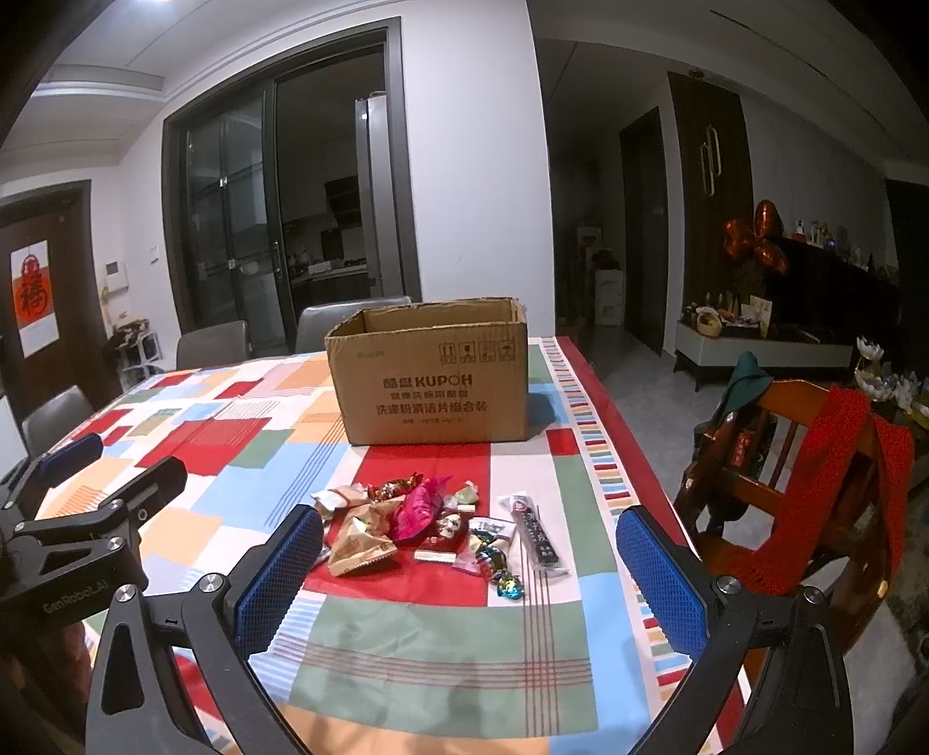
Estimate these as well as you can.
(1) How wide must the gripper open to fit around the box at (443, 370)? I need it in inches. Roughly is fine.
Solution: 9
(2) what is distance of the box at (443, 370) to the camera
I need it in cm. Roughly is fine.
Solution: 40
